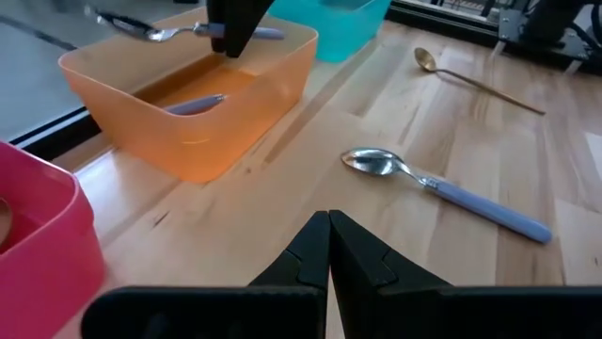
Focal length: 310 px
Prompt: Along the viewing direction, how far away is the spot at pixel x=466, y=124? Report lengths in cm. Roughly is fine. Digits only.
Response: 33

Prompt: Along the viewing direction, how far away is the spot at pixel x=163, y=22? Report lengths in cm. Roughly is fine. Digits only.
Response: 27

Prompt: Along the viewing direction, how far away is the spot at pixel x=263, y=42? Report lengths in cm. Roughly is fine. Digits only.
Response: 33

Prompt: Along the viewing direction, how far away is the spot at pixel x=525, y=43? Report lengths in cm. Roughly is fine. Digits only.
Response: 47

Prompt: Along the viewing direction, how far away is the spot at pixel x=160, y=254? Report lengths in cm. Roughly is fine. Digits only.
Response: 18

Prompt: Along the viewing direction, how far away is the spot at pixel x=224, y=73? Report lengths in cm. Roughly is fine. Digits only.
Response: 35

